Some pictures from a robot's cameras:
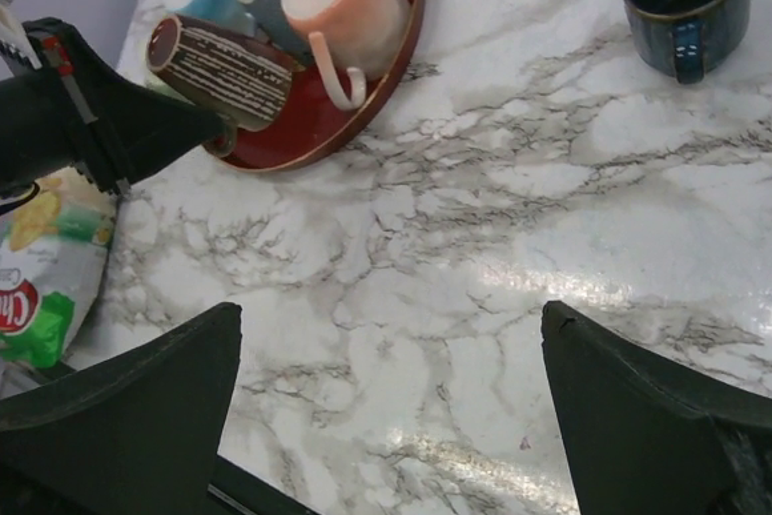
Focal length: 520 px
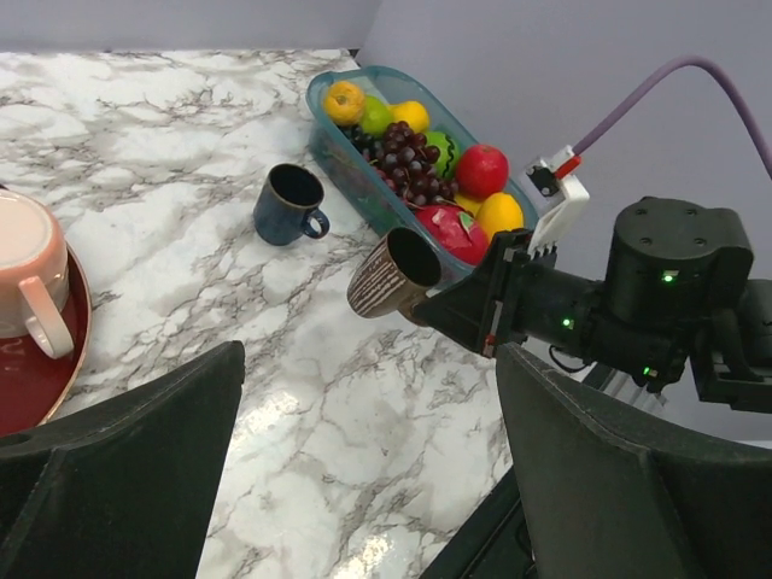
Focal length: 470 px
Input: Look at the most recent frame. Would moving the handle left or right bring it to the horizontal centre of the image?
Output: right
